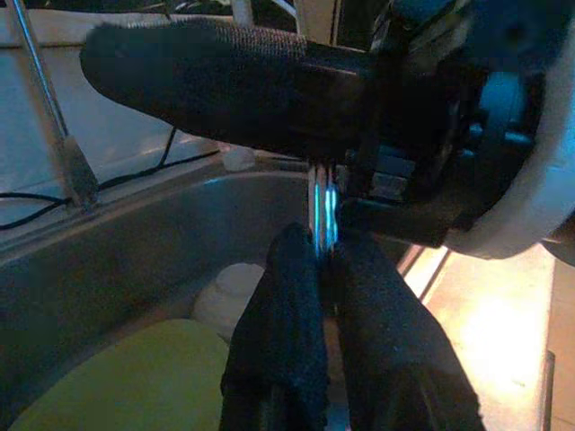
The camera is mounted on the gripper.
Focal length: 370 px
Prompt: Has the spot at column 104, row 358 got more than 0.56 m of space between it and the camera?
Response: No.

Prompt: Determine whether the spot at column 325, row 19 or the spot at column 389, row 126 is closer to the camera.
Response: The spot at column 389, row 126.

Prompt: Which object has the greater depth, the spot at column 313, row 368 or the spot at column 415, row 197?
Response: The spot at column 415, row 197.

